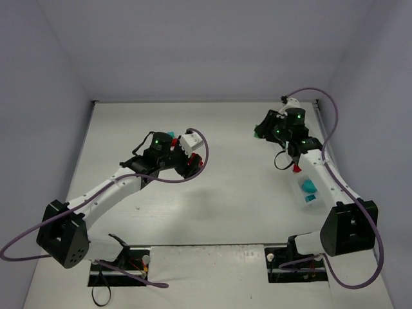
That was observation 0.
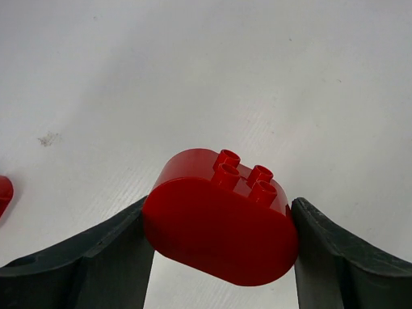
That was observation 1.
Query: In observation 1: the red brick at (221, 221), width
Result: In reality, the red brick at (221, 221) is 59 millimeters wide.
